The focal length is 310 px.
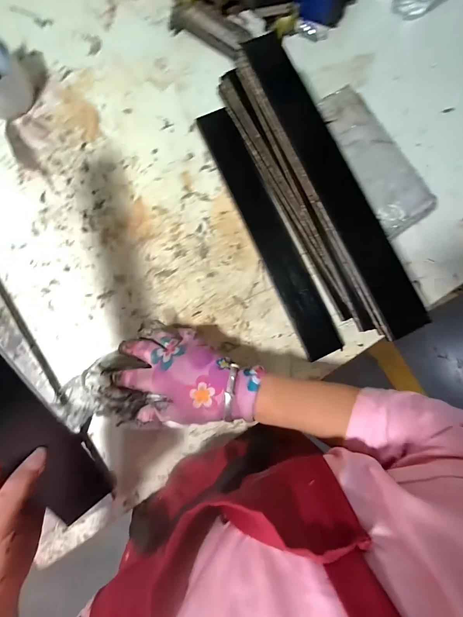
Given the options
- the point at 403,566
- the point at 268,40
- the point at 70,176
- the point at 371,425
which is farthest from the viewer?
the point at 70,176

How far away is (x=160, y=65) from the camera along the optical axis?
47.6 cm

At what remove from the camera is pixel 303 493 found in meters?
0.22

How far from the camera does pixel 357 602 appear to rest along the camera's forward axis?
0.15m

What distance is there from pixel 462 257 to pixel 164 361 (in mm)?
468

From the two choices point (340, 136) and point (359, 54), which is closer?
point (340, 136)

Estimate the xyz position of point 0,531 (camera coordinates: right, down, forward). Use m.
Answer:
(-0.175, 0.170, 0.232)

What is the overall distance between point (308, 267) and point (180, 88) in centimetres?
34.4

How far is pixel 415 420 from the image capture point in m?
0.28

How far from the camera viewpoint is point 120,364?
40.5 cm

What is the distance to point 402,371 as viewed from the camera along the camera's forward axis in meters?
1.29

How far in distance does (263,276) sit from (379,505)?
12.02 inches

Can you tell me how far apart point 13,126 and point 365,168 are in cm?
51.4

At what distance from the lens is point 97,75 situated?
1.551 ft

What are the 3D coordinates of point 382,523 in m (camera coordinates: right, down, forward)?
(0.097, 0.138, 0.197)

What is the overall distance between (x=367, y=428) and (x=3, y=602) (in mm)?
337

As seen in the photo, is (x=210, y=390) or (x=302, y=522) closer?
(x=302, y=522)

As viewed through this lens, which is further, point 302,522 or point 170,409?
point 170,409

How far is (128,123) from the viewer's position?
46.7cm

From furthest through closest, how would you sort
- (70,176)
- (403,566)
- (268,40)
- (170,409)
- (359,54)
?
1. (359,54)
2. (70,176)
3. (268,40)
4. (170,409)
5. (403,566)

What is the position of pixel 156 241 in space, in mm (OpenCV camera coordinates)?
(-110, -99, 450)

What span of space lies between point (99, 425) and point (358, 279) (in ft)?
1.27

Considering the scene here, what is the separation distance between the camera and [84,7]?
485 millimetres
